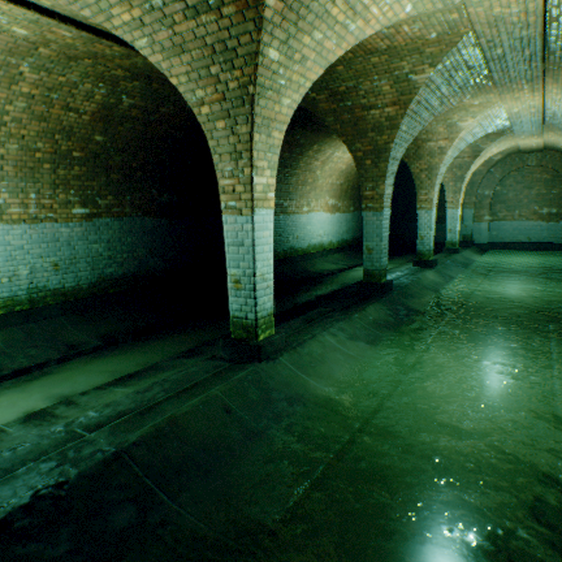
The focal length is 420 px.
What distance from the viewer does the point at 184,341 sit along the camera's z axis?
7740mm

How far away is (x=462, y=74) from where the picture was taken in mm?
8080

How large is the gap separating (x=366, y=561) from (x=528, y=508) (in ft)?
4.72

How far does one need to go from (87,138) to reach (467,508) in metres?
8.37

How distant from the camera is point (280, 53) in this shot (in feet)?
14.7

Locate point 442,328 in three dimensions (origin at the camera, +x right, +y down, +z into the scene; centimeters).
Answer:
(305, 91, 811)

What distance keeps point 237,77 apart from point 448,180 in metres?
15.1

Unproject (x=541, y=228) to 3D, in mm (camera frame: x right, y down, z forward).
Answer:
(12379, -2491, 20843)

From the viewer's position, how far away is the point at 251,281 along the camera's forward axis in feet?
16.9

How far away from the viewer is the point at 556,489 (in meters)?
3.46

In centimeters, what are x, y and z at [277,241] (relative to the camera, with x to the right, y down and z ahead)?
(-17, -143, 1520)

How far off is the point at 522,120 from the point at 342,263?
26.3ft

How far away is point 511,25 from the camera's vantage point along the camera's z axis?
6.05 meters

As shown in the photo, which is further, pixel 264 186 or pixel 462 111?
pixel 462 111

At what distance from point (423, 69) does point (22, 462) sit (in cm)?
790

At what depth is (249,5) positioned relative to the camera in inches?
154

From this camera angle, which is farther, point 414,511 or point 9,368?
point 9,368

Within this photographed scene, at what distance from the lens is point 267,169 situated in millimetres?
5102

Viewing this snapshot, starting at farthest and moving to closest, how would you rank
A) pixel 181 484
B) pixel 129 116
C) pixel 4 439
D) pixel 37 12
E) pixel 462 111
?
pixel 462 111, pixel 129 116, pixel 37 12, pixel 4 439, pixel 181 484

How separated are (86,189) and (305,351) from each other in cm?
583

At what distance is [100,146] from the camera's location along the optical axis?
8.31 meters

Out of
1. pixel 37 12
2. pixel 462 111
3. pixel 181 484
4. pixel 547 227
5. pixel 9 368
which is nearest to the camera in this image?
pixel 181 484
